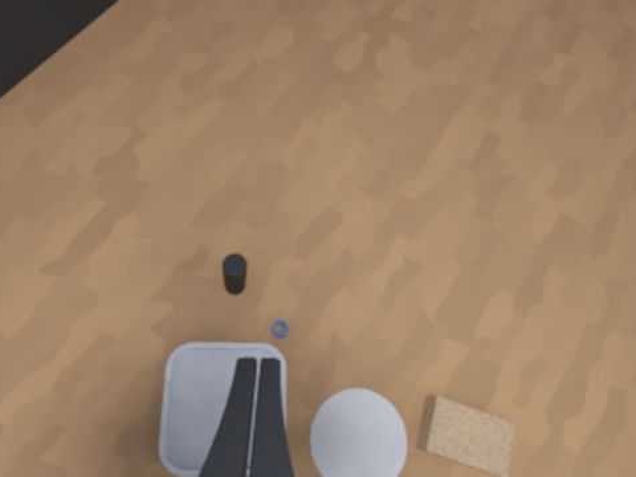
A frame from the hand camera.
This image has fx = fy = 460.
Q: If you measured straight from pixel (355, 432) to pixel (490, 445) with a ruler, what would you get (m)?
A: 0.13
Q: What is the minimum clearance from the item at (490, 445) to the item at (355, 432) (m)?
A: 0.01
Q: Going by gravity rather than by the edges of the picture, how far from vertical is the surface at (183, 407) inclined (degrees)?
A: 90
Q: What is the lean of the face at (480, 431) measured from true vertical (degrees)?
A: 90
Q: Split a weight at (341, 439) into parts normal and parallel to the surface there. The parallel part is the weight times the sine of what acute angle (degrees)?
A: 0
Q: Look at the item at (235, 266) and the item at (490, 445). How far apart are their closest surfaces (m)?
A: 0.21
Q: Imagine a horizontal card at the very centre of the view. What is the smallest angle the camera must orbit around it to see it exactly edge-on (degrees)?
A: 68
